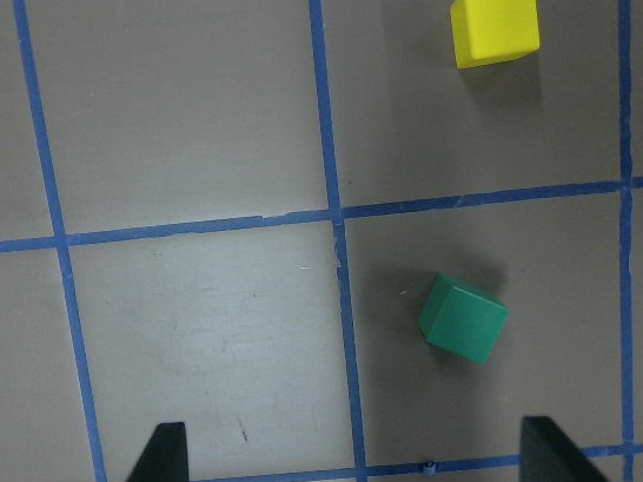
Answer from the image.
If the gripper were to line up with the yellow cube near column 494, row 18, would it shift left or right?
right
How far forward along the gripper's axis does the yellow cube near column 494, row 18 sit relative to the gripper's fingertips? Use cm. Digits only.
25.2
